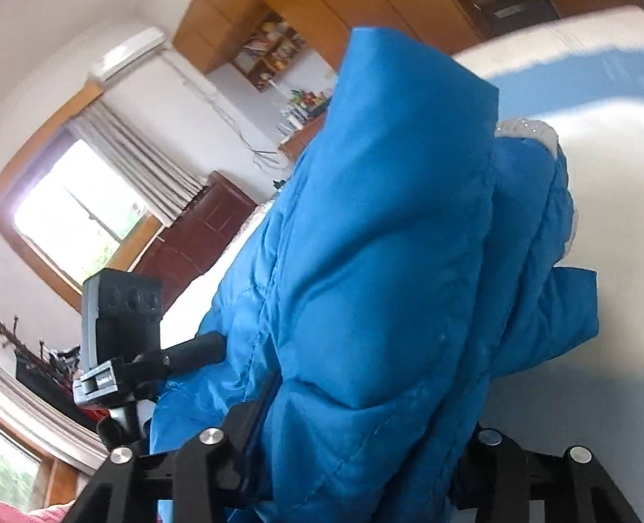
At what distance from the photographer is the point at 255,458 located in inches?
2.95

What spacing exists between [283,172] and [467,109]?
3.159 metres

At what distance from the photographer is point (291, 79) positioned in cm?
294.5

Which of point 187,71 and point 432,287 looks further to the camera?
point 187,71

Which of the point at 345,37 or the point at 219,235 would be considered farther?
the point at 219,235

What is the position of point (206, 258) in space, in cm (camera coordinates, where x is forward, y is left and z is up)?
(247.0, 92.6, 3.6)

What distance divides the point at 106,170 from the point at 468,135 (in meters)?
2.896

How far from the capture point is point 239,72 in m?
2.892

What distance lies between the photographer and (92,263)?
2139mm

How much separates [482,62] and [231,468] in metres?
0.947

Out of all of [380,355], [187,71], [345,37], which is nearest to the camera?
[380,355]

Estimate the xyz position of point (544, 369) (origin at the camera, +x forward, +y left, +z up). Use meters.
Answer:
(0.142, -0.125, -0.058)

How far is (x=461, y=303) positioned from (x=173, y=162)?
2.766 metres

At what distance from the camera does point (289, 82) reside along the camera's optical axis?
9.780ft

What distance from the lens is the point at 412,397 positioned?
0.064 m

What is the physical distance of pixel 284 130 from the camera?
10.104 feet

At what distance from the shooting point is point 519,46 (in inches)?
23.28

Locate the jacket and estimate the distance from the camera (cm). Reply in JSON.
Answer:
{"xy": [392, 272], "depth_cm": 6.5}
